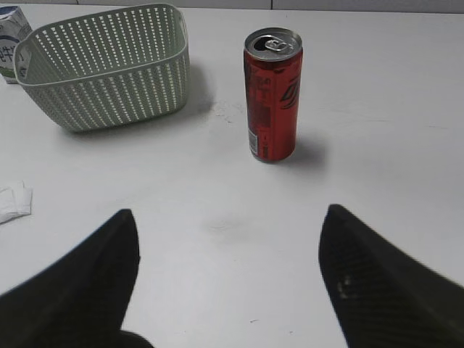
how far is the can near [272, 52] off the gripper line vertically in the hand cam
Roughly is fine. 3 centimeters up
need to line the fingers up with the can near [272, 52], which way, left or right? right
What about the basket near [102, 83], within 16 centimeters of the jaw tips? Return a boolean. false
If the end effector travels 10 centimeters straight along where it's pointed, does it stop short of the can near [272, 52]? Return a boolean. true
